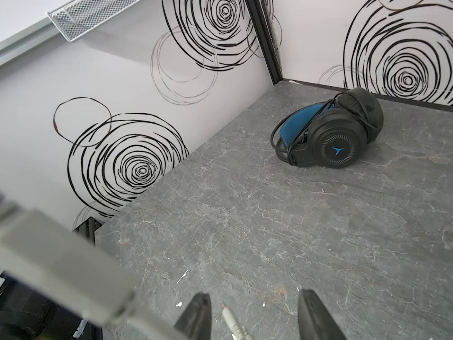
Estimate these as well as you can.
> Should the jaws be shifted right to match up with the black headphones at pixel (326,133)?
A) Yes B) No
A) Yes
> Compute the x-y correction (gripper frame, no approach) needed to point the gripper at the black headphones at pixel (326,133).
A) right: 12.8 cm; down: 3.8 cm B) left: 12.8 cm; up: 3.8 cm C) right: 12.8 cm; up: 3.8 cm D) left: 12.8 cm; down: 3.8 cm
A) right: 12.8 cm; down: 3.8 cm
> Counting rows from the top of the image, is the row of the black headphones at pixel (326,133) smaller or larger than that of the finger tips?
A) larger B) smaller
B) smaller
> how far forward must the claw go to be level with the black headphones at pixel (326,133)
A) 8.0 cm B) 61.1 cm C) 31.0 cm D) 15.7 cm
C) 31.0 cm
